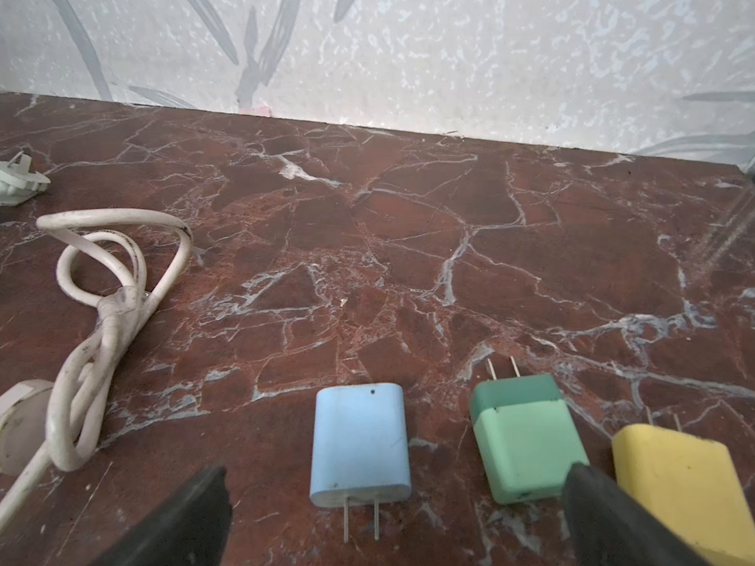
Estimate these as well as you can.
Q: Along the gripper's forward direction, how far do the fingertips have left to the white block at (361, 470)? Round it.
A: 0.03 metres
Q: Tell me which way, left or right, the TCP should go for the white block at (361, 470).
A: Left
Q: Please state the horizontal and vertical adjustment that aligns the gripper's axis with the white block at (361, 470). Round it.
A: Left 0.02 metres, then down 0.04 metres
